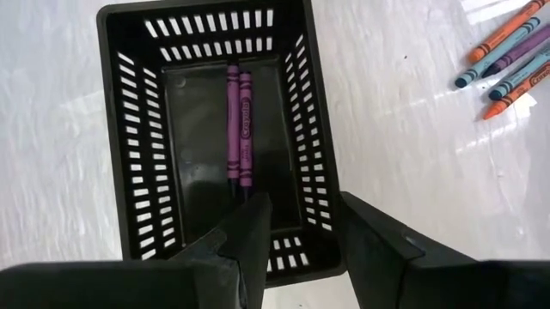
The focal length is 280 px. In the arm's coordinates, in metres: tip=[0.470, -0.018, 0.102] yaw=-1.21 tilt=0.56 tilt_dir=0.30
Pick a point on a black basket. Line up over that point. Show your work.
Black basket: at (296, 104)
Going straight down, the gripper lands at: (288, 210)
Offset right in the image: about 0.006 m
Offset up in the image: about 0.068 m
Image right, in the arm's axes = (cos(yaw), sin(yaw)) = (cos(-1.21), sin(-1.21)) = (0.353, -0.936)
Image up, in the arm's axes = (-sin(yaw), cos(yaw)) = (0.936, 0.353)
Move = offset right * image right + offset up * image up = 0.006 * (0.353, -0.936) + 0.068 * (0.936, 0.353) = (0.066, 0.018) m
Target = tip + move = (0.470, -0.018) + (0.066, 0.018) = (0.536, 0.000) m
Distance to move = sqrt(0.066^2 + 0.018^2) = 0.068 m
Lined up to begin with (within 0.02 m)? 0.068 >= 0.02, so no
